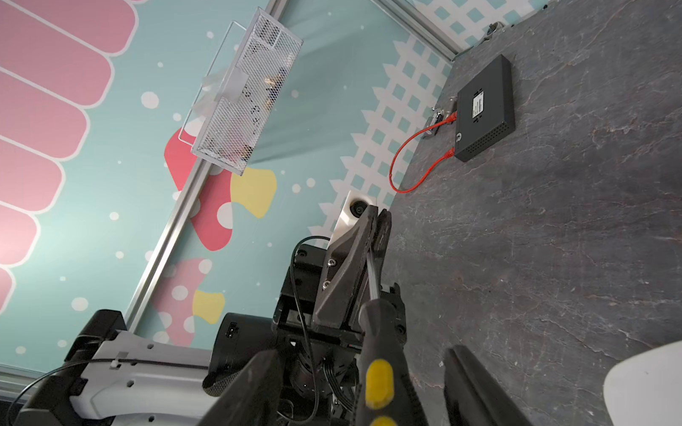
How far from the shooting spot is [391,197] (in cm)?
74.9

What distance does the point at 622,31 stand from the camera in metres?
0.317

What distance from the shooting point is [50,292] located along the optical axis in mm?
595

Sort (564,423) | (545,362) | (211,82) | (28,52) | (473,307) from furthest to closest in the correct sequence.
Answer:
(28,52) → (211,82) → (473,307) → (545,362) → (564,423)

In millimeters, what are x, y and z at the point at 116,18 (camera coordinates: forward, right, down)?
(567, -422, -344)

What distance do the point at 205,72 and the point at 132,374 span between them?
0.533 metres

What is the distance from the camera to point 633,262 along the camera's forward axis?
0.752 feet

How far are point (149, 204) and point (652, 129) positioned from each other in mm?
783

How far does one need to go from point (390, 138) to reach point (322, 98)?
19.4cm

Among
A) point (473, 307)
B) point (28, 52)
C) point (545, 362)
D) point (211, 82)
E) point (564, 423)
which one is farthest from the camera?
point (28, 52)

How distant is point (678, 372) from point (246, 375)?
0.254 meters

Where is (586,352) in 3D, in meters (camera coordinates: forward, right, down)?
(0.236, 0.217, 0.115)

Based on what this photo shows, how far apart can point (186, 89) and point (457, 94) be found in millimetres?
577

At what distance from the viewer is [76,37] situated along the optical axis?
0.556 m

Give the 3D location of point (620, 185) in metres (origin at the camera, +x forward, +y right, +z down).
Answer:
(0.260, 0.276, -0.025)

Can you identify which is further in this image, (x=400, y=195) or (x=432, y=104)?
(x=432, y=104)

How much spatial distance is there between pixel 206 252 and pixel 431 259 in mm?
483

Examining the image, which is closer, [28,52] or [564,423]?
[564,423]

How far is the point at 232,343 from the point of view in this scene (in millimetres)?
252

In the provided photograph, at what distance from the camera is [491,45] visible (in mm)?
567

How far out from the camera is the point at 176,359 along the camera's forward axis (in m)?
0.301

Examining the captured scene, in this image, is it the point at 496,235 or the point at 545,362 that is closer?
the point at 545,362

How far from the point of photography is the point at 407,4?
0.667 meters
